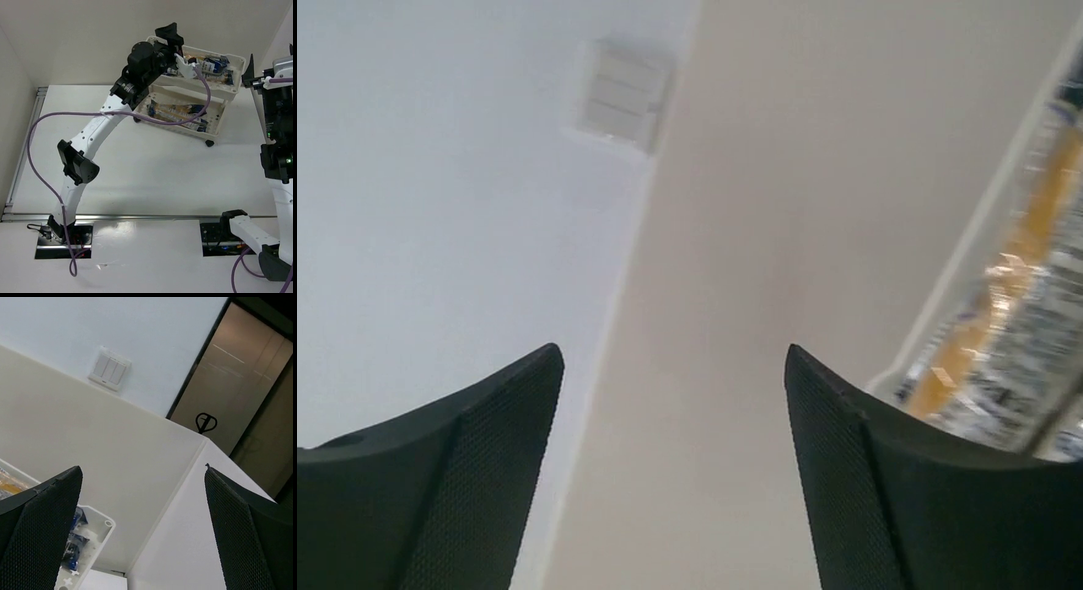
**Question:** distance from camera to the packet at x=1023, y=332?
**Answer:** 17.6 centimetres

**Question:** Based on this photo, what's the distance between the spot at x=823, y=480 and the packet at x=1023, y=332?
**Answer:** 12.2 centimetres

**Question:** Is the spot at x=547, y=222 less than 100 centimetres out from the lens? (Y/N)
**Answer:** Y

**Question:** I'd like the distance from the camera to the spot at x=823, y=480.
**Answer:** 10.4 centimetres

